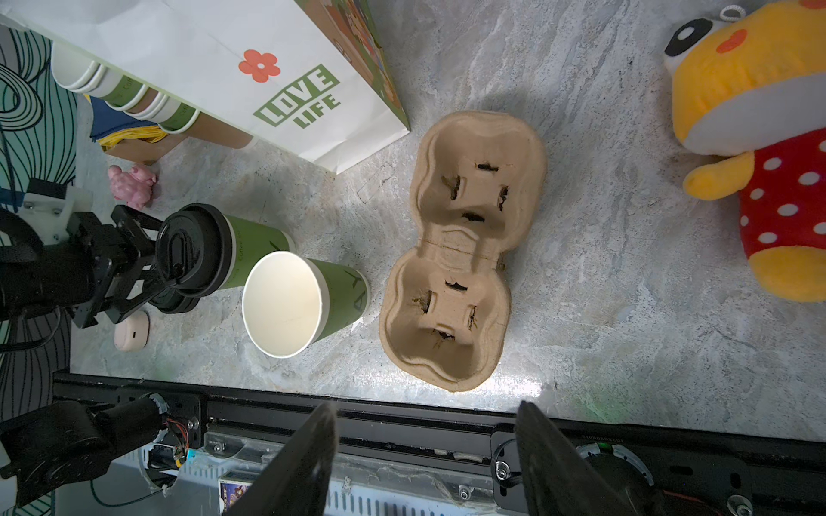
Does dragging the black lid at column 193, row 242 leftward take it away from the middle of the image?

yes

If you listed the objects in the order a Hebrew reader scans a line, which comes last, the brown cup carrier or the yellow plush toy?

the brown cup carrier

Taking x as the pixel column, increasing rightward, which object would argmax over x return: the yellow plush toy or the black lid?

the yellow plush toy

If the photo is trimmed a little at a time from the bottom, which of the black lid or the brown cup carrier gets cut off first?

the black lid

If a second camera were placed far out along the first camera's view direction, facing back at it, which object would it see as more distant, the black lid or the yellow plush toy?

the yellow plush toy

